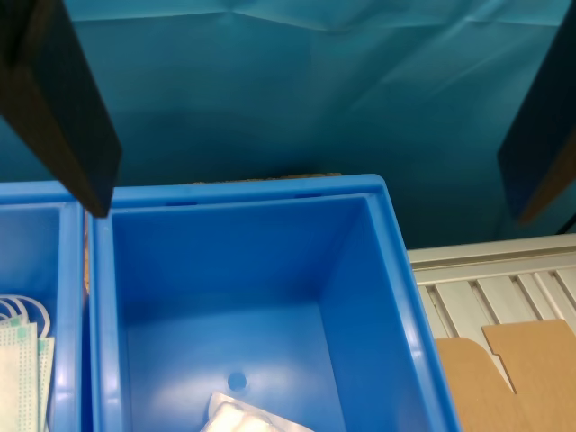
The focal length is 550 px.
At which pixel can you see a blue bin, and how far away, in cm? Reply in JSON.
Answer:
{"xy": [379, 297], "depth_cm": 29.0}

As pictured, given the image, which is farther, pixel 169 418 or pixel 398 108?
pixel 398 108

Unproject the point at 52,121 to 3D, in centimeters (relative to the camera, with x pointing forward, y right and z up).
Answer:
(9.6, -4.1, 1.6)

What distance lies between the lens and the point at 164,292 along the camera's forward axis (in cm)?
35.8

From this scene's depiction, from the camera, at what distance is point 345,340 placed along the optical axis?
13.54 inches

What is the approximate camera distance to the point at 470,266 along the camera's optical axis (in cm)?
48.7

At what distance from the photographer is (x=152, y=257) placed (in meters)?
0.31

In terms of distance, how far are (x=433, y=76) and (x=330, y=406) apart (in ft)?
0.92

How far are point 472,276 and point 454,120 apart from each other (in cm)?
14.6

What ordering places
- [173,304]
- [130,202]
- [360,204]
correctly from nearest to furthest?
[130,202] → [360,204] → [173,304]

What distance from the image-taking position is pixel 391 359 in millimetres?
279

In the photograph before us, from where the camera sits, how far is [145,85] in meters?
0.41

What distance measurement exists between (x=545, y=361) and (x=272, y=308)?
0.22 metres

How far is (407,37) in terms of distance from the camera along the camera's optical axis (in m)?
0.43

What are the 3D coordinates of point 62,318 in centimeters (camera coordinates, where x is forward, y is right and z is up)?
(23.2, -9.4, -4.3)

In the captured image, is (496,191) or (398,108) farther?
(496,191)

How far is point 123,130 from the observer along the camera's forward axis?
1.458ft

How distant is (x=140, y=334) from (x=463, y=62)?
0.33m
